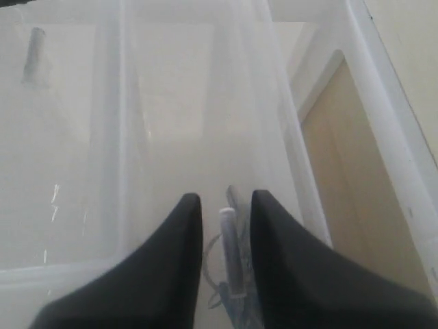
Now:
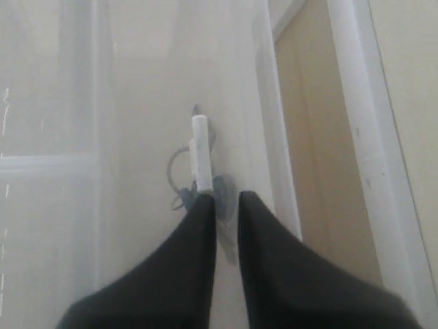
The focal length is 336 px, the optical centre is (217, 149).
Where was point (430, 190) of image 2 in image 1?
out of view
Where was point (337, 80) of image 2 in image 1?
[379, 146]
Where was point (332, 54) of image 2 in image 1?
[370, 119]
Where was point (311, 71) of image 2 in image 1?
[348, 137]
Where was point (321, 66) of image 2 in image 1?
[359, 131]
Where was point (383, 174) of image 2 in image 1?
out of view
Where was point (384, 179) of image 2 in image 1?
out of view
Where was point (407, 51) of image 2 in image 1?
out of view
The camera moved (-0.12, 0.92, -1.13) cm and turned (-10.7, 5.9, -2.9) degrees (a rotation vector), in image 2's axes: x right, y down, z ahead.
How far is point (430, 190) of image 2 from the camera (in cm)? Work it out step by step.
In image 1: out of view, so can't triangulate
Depth ≈ 16.3 cm
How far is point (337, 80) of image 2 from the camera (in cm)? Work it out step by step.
In image 1: (379, 146)
Lens distortion: small
With the camera's turn undone = (379, 146) rotated by (10.7, -5.9, 2.9) degrees = (342, 91)
Disparity in y = 91 - 80 = 11 px
Pixels from centre = 91 - 149 = -58 px
Depth = (focal length × move down - pixels from centre × move ahead) / disparity = (336 × 0.92 - (-58) × (-1.13)) / 11 = (309.12 - 65.54) / 11 = 243.58 / 11 = 22.1 cm
